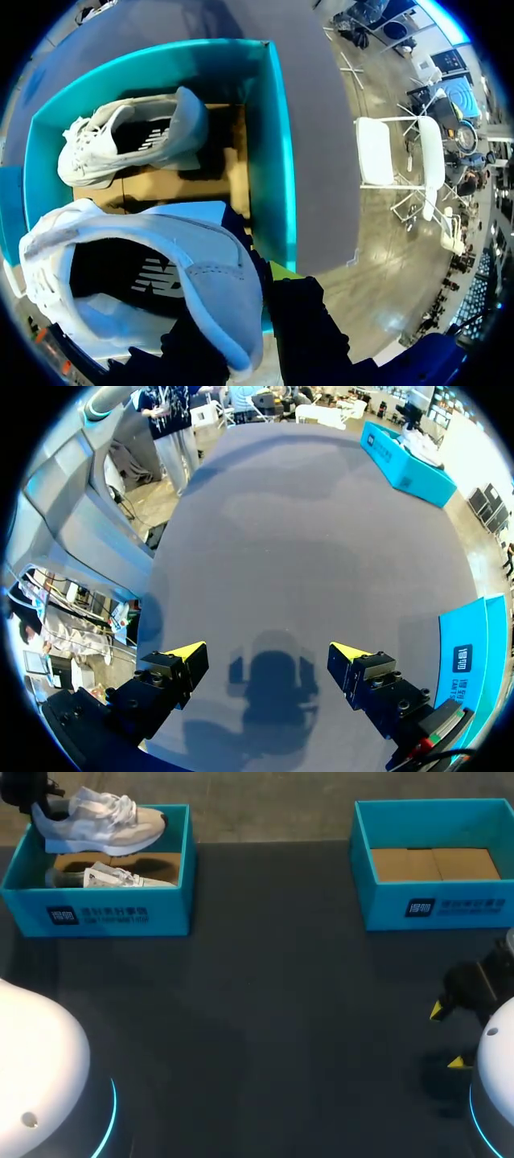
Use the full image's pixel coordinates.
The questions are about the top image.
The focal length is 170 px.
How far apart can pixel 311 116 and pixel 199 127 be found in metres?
0.222

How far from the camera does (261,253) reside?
218mm

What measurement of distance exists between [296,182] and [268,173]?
0.436ft

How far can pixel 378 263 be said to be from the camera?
1.430 metres

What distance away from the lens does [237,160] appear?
0.253m

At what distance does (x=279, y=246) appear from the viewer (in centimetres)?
15.0

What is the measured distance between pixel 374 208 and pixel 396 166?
0.617 metres

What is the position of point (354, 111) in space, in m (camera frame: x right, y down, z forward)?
(0.896, -0.775, 1.207)

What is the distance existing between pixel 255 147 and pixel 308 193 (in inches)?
5.48

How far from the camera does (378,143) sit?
759mm

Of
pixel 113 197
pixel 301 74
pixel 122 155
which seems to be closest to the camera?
pixel 122 155

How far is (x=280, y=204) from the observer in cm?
14.1

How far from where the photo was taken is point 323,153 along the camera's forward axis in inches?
11.46

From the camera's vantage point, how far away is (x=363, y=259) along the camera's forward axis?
135.6 centimetres

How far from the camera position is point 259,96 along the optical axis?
16.7 centimetres

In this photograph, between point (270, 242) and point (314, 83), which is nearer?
point (270, 242)

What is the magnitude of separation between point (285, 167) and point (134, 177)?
0.235 metres

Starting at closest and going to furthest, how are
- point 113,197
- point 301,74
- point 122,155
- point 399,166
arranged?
1. point 122,155
2. point 113,197
3. point 301,74
4. point 399,166

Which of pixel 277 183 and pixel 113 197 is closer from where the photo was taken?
pixel 277 183

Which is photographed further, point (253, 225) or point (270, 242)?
point (253, 225)

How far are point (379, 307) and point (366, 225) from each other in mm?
1571

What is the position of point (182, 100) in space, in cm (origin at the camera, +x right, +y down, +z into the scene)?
(-6.1, -7.9, 11.5)

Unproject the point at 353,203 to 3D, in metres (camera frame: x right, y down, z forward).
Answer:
(0.208, 0.015, 0.318)
